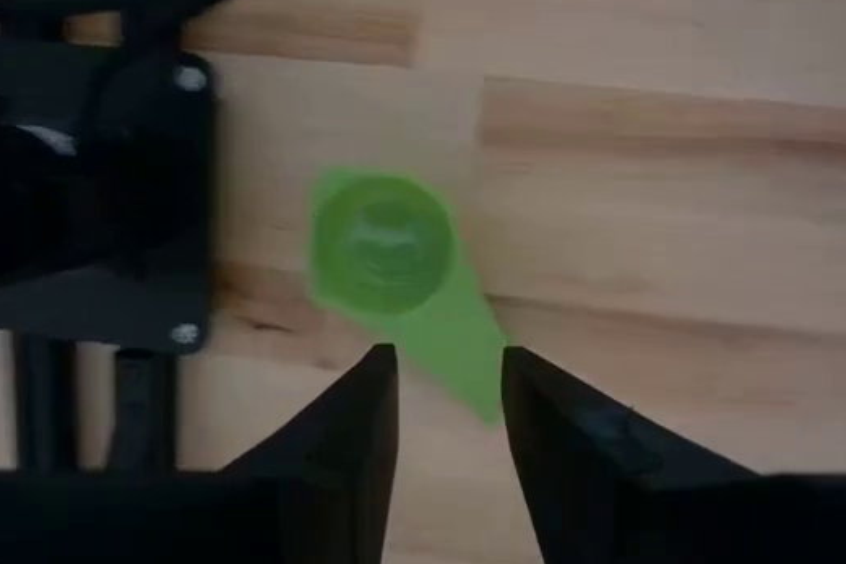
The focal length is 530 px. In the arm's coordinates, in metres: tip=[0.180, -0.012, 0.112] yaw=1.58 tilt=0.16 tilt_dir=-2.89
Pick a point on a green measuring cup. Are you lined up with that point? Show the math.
Green measuring cup: pixel (390, 270)
Where the gripper would land: (446, 279)
Offset right in the image: about -0.022 m
Offset up in the image: about 0.003 m
Image right, in the arm's axes = (cos(yaw), sin(yaw)) = (cos(1.58), sin(1.58)) = (-0.009, 1.000)
Image up, in the arm's axes = (-sin(yaw), cos(yaw)) = (-1.000, -0.009)
Move = offset right * image right + offset up * image up = -0.022 * (-0.009, 1.000) + 0.003 * (-1.000, -0.009) = (-0.003, -0.022) m
Goal = tip + move = (0.180, -0.012) + (-0.003, -0.022) = (0.177, -0.034) m
Distance to move = sqrt((-0.003)^2 + (-0.022)^2) = 0.022 m
Lined up (within 0.02 m)? 0.022 >= 0.02, so no
